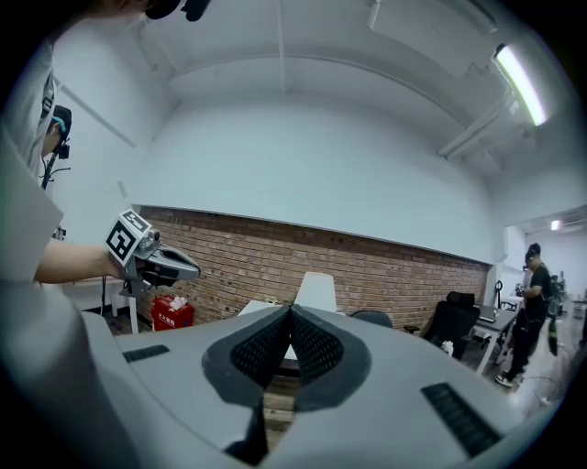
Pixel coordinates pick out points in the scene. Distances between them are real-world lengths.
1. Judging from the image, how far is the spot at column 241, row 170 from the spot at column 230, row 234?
roughly 56.5 cm
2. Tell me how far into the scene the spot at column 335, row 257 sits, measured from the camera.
roughly 114.6 cm
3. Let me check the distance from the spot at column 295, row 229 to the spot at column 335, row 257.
roughly 41.7 cm
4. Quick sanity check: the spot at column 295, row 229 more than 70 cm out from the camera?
yes
